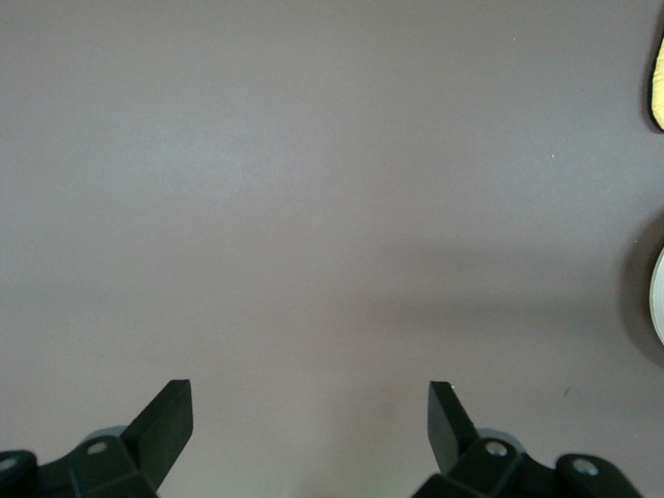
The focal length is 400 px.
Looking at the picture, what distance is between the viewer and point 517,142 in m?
0.599

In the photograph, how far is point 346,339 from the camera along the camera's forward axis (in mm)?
647

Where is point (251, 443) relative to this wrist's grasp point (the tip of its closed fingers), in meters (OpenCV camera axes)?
(-0.131, 0.259, 0.512)

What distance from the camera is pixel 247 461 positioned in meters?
0.681

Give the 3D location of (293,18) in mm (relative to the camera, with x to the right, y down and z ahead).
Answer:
(-61, -343, 582)

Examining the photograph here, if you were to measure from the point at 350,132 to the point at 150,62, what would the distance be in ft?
1.033

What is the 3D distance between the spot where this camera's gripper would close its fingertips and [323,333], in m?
0.487

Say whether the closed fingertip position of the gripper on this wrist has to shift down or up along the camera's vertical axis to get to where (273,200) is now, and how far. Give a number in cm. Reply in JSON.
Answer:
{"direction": "up", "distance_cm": 14.3}

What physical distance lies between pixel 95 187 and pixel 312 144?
0.345 metres

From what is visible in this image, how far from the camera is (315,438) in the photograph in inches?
26.48

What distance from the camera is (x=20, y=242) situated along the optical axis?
0.637 m

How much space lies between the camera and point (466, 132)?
0.599 meters

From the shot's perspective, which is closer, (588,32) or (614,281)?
(588,32)

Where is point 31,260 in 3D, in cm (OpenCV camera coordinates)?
(-48.9, 1.2, 64.1)

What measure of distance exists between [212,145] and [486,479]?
603 millimetres

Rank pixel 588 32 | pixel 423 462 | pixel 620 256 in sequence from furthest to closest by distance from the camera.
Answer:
pixel 423 462 > pixel 620 256 > pixel 588 32

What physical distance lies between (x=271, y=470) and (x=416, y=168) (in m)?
0.556

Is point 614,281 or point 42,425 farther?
point 42,425

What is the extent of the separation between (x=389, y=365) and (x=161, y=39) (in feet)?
2.001

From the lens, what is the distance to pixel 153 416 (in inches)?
4.82

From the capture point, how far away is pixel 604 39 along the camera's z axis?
577mm

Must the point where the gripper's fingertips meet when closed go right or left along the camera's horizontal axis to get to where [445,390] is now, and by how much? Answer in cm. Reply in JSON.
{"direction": "right", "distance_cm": 5.0}

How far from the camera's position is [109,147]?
2.013 ft

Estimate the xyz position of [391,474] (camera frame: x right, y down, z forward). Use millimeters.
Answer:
(96, 376, 679)

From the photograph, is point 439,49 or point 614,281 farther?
point 614,281

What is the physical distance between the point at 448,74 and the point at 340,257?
0.316 meters

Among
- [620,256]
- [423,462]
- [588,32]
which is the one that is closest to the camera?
[588,32]
